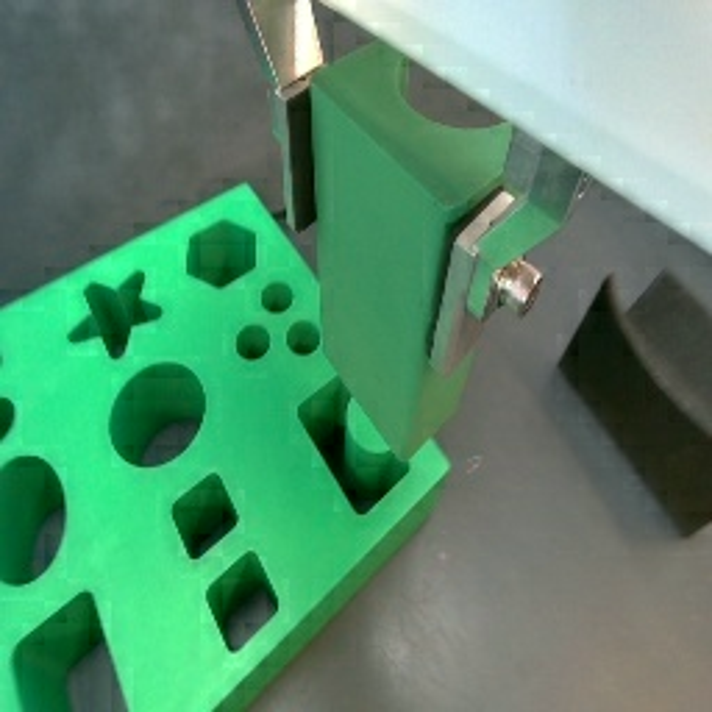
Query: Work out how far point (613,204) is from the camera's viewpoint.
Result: 0.442 metres
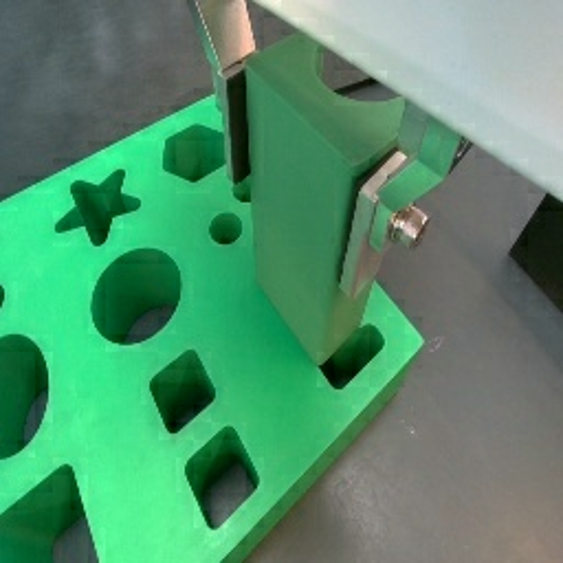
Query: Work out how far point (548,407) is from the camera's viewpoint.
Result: 0.226 metres
